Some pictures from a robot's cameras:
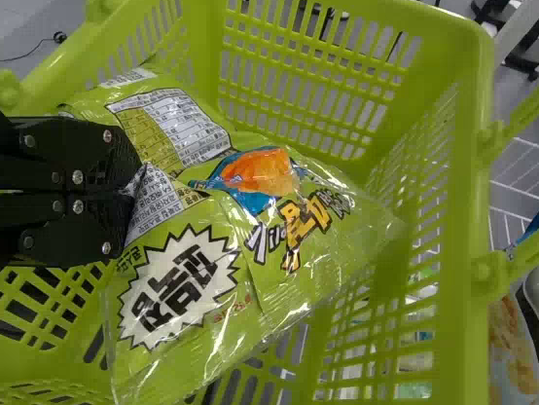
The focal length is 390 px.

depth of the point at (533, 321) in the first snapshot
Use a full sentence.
Relative to the camera, the point at (533, 321) in the first snapshot sits at a depth of 33.8 cm.
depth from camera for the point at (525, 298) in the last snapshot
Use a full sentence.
The distance from the camera to the point at (525, 298) in the last snapshot comes out to 35.0 cm.
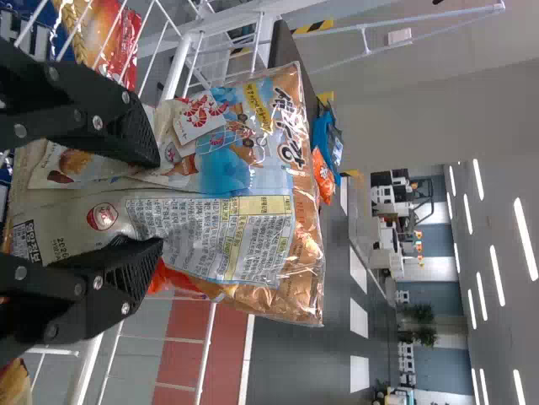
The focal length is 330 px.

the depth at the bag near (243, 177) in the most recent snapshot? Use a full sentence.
Judging by eye, the bag near (243, 177) in the most recent snapshot is 16.5 cm from the camera.
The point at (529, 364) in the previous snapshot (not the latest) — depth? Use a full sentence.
The z-distance from the camera to the point at (529, 364) in the previous snapshot (not the latest) is 33.3 cm.
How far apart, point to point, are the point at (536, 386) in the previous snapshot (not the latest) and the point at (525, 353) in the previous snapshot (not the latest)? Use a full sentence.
Between the point at (536, 386) in the previous snapshot (not the latest) and the point at (525, 353) in the previous snapshot (not the latest), the distance is 2.6 cm.
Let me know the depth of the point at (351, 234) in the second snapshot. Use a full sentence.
The camera sees the point at (351, 234) in the second snapshot at a depth of 539.0 cm.
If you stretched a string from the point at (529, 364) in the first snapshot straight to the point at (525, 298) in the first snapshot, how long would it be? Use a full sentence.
The point at (525, 298) in the first snapshot lies at a distance from the point at (529, 364) in the first snapshot of about 5.6 cm.
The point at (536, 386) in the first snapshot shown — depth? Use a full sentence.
Along the camera's viewing axis, the point at (536, 386) in the first snapshot shown is 32.4 cm out.
